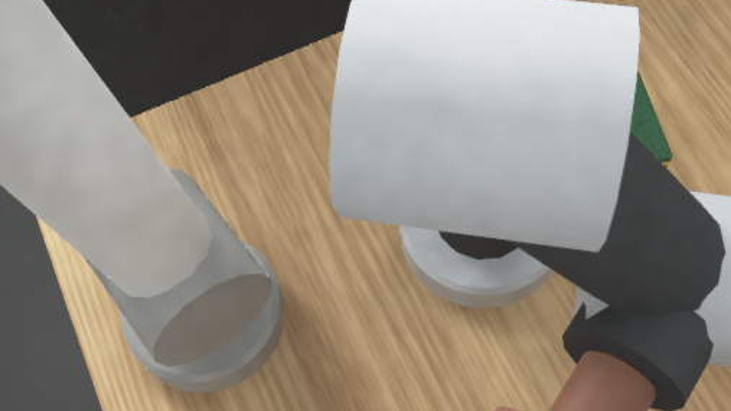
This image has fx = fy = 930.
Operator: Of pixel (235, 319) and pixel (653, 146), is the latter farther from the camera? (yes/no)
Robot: yes
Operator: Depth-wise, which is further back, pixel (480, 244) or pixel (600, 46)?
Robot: pixel (480, 244)
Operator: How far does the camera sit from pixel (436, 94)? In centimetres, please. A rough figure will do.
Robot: about 34 cm
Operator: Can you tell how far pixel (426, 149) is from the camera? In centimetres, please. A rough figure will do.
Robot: about 34 cm
